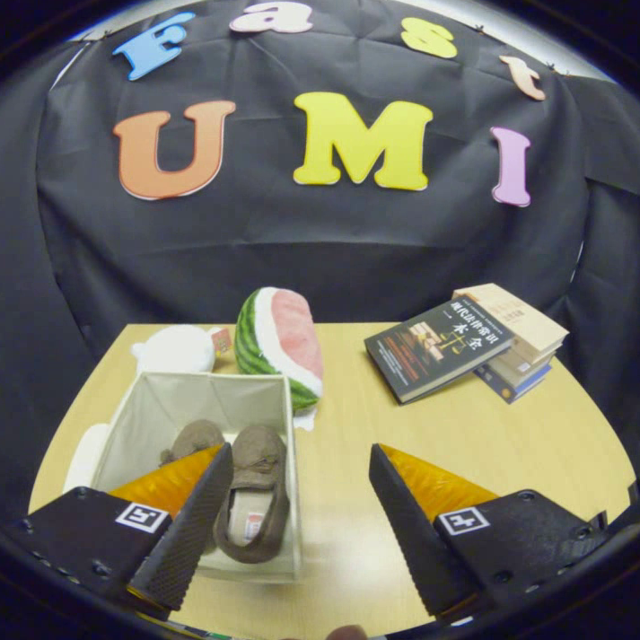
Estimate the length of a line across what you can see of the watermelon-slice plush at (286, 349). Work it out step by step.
Physical size ~ 13.9 cm
Edge pixels: (235, 349), (320, 349)
Size in pixels = 320 - 235 = 85 px
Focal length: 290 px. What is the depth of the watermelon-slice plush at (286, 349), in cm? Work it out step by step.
Depth = focal length * physical size / size in pixels = 290 * 13.9 / 85 = 47.4 cm
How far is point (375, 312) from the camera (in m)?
0.851
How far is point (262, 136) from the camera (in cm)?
55.7
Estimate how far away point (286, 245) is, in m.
0.720
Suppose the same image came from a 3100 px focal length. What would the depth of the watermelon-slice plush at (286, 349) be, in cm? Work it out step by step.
Depth = focal length * physical size / size in pixels = 3100 * 13.9 / 85 = 506.9 cm
